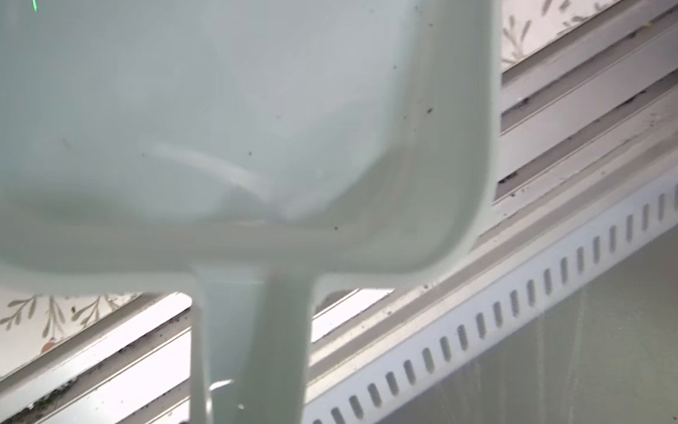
Between point (568, 392) and point (49, 418), what's the distance (inches)? Round it.
=> 12 inches
Between point (673, 113) and point (82, 385), what's the distance (inches)? Round it.
=> 12 inches
Between point (30, 303) and point (671, 384), what's the distance (inches)? Round it.
=> 17 inches
How far into the scene is point (30, 303), counting from the camera (inches)? Round it.
=> 5 inches
Depth check: is point (49, 418) in front of point (673, 113) from the camera's point of view? Answer yes or no.
=> yes
how far away is point (671, 384) from the camera in this shot
(in inches) Round it.
=> 14 inches
Which of point (568, 392) and point (571, 191) is at the greater distance from the camera?
=> point (568, 392)
Checking: how far is point (82, 385) from my camera right now (inches)? Round it.
=> 6 inches
